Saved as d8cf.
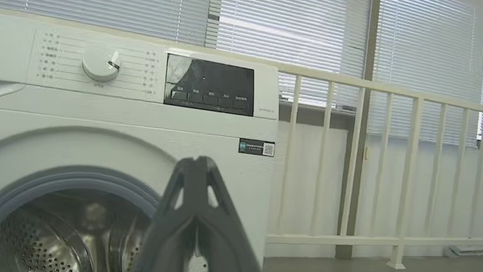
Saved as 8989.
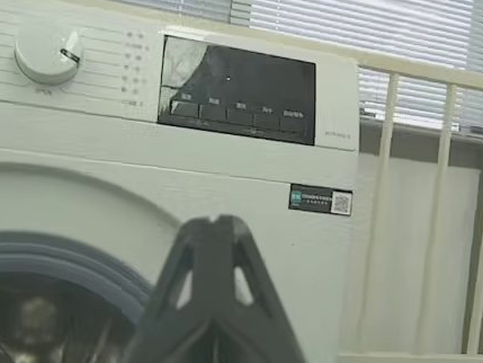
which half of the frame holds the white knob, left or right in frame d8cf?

left

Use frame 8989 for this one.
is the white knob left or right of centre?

left

